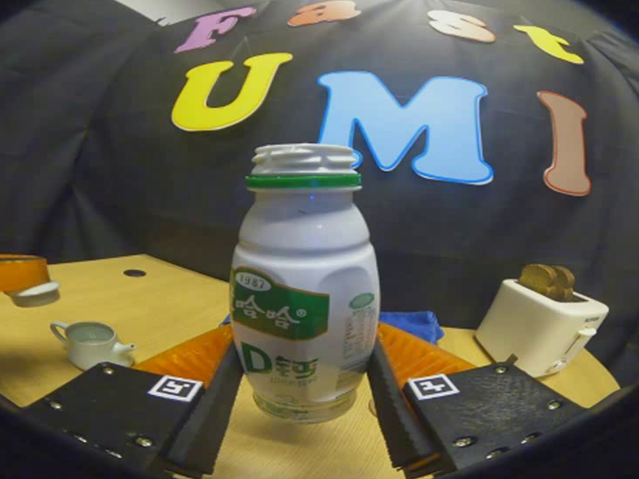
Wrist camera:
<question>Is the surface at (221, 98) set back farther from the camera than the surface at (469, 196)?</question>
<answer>Yes.</answer>
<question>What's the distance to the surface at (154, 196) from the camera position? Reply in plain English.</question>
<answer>It's roughly 60.4 cm from the lens.</answer>
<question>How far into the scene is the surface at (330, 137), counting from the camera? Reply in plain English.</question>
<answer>Its depth is about 49.6 cm.</answer>
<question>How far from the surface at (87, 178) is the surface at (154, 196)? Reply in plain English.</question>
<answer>It's about 26.4 cm.</answer>
